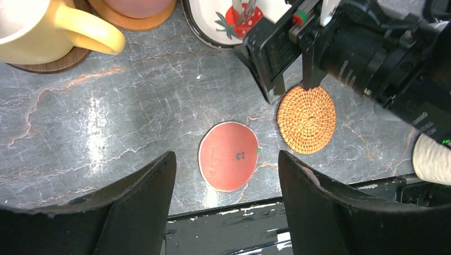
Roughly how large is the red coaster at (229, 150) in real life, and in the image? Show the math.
Actual size ≈ 8.8 cm
Edge pixels: (218, 190), (236, 122)
Apparent size = √((236 - 218)² + (190 - 122)²) = 70 px
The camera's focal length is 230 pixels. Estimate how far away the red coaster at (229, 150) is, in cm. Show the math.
Depth = focal length · actual size / apparent size = 230 · 8.8 / 70 = 28.9 cm
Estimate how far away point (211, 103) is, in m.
0.273
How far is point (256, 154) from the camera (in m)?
0.301
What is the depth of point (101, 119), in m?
0.232
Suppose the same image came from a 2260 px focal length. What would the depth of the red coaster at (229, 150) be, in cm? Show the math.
Depth = focal length · actual size / apparent size = 2260 · 8.8 / 70 = 284.1 cm
